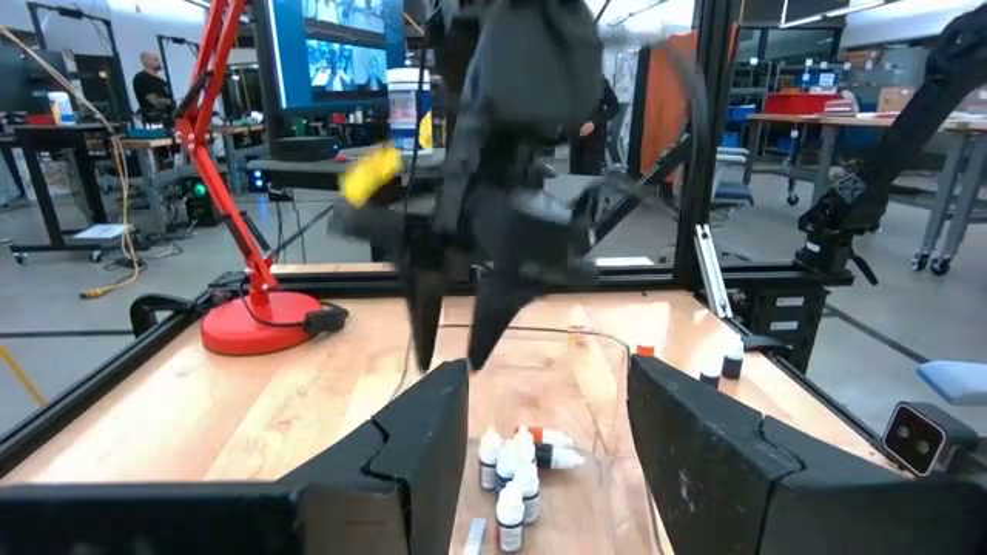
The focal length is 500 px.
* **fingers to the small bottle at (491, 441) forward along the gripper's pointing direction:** 9.3 inches
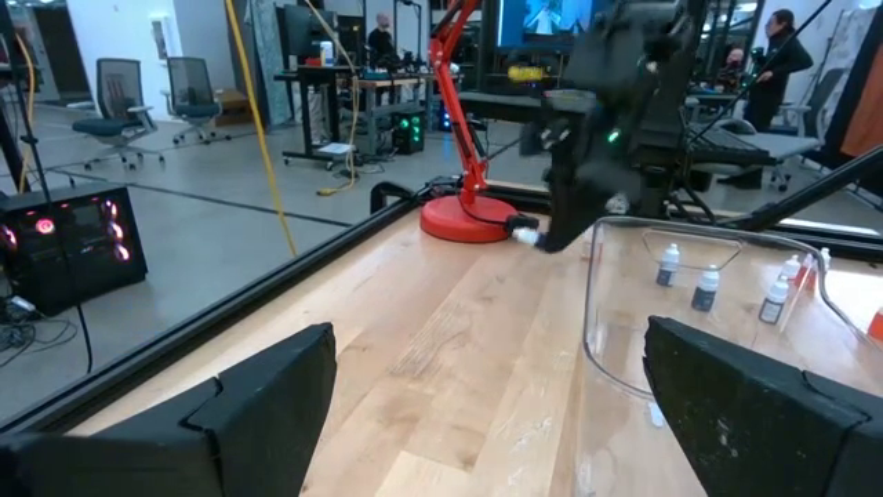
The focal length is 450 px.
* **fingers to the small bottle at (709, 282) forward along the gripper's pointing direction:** 12.7 inches
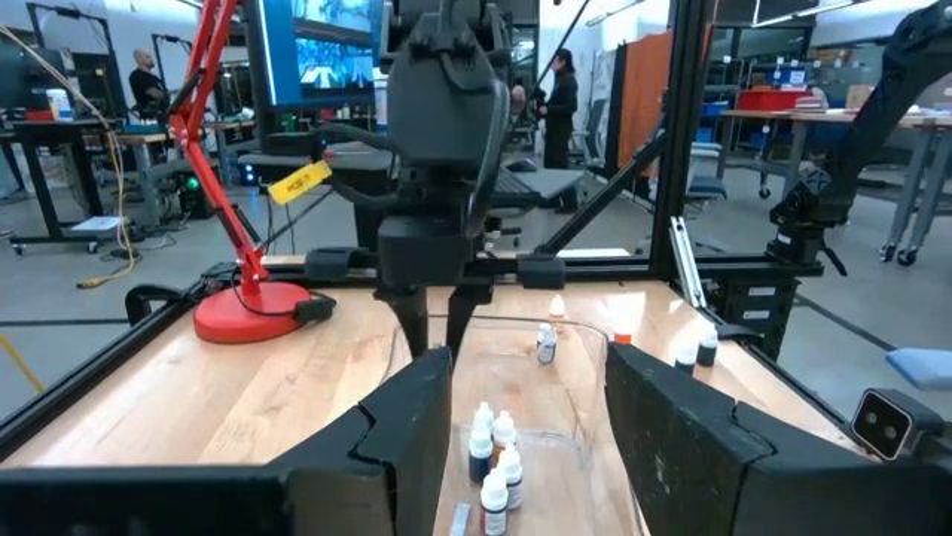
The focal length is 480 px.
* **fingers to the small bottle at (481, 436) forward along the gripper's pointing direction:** 8.7 inches
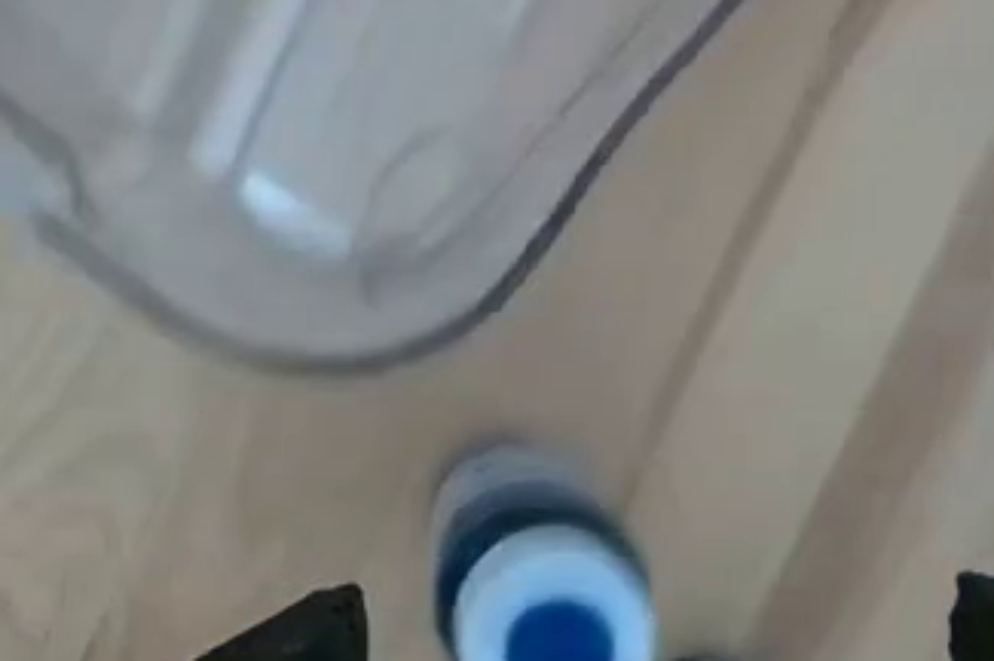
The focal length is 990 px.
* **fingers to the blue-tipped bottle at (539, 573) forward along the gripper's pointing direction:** 1.2 inches
